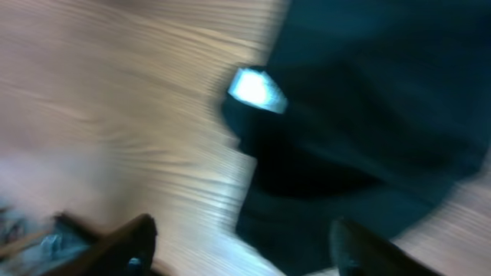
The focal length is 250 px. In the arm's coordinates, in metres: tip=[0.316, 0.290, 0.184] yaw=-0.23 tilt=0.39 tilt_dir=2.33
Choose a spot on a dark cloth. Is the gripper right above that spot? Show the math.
Dark cloth: pixel (377, 67)
Where the gripper would land: (300, 134)
Offset right in the image ≈ 0.067 m
Offset up in the image ≈ 0.067 m
Image right, in the arm's axes = (cos(yaw), sin(yaw)) = (cos(-0.23), sin(-0.23)) = (0.974, -0.228)
Image up, in the arm's axes = (-sin(yaw), cos(yaw)) = (0.228, 0.974)
Move = offset right * image right + offset up * image up = 0.067 * (0.974, -0.228) + 0.067 * (0.228, 0.974) = (0.081, 0.050) m
Target = tip + move = (0.316, 0.290) + (0.081, 0.050) = (0.397, 0.340) m
Distance to move = sqrt(0.081^2 + 0.050^2) = 0.095 m
Lined up (within 0.02 m)? 0.095 >= 0.02, so no
